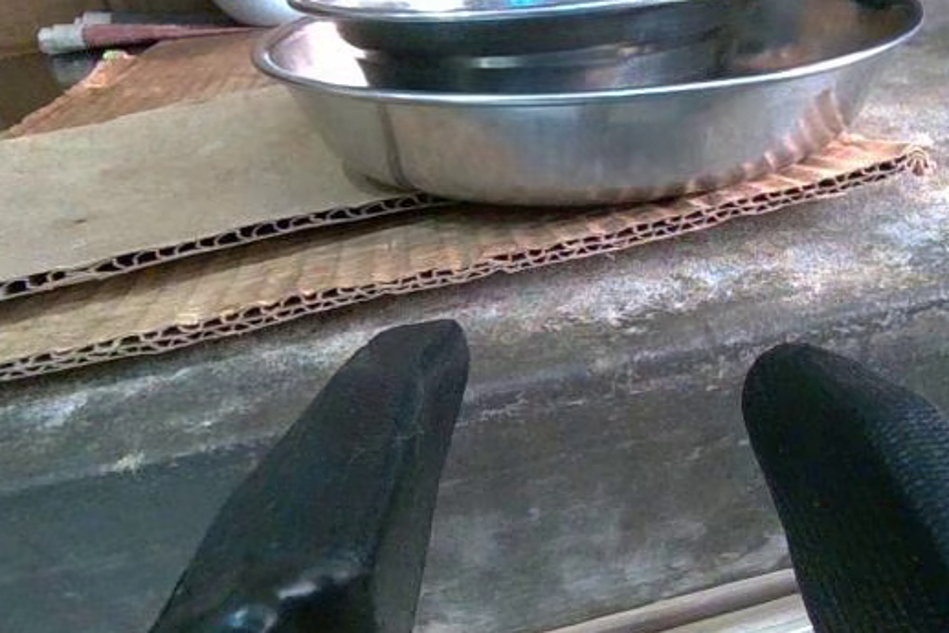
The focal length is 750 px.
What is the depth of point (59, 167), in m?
0.240
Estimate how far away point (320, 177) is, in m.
0.210
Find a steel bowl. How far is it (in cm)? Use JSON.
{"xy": [599, 145], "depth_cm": 15.6}
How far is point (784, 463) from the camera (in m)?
0.093
